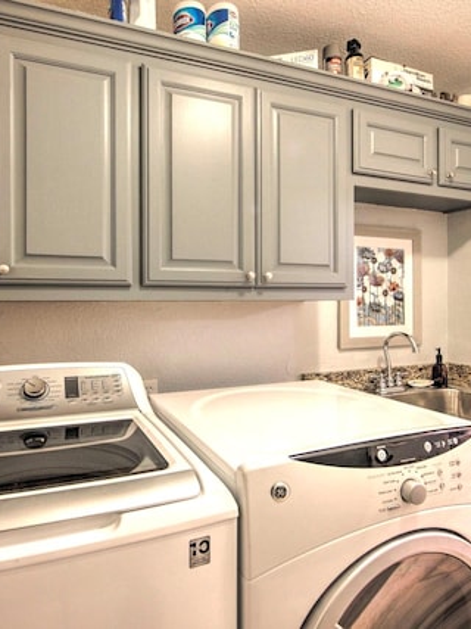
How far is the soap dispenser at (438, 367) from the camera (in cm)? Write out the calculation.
Opposite edges: (439, 347), (439, 388)
Physical size ~ 21.8 cm
Apparent size = 388 - 347 = 41 px
Focal length ~ 390 px
Distance from the camera = focal length * physical size / apparent size = 390 * 21.8 / 41 = 207.4 cm
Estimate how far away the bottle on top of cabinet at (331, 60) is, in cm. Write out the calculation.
Opposite edges: (332, 43), (332, 73)
Physical size ~ 11.8 cm
Apparent size = 73 - 43 = 30 px
Distance from the camera = focal length * physical size / apparent size = 390 * 11.8 / 30 = 153.4 cm
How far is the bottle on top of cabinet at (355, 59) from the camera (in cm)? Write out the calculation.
Opposite edges: (355, 38), (355, 79)
Physical size ~ 16.5 cm
Apparent size = 79 - 38 = 41 px
Distance from the camera = focal length * physical size / apparent size = 390 * 16.5 / 41 = 157.0 cm
